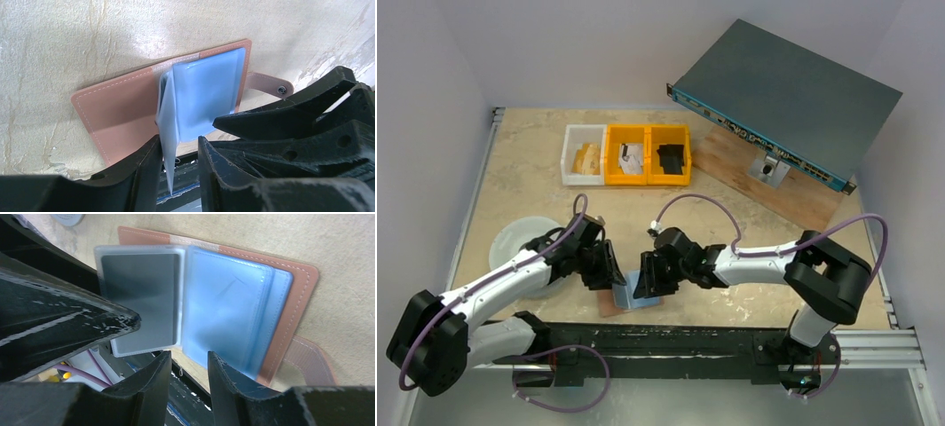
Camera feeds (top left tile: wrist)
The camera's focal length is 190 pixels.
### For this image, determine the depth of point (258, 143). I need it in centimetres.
approximately 15.0 centimetres

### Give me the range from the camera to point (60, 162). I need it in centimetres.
approximately 15.9 centimetres

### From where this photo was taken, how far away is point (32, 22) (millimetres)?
approximately 99 millimetres

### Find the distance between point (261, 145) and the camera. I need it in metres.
approximately 0.148 metres

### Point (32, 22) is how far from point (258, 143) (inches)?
approximately 6.5 inches

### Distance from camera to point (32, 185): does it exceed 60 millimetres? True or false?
false

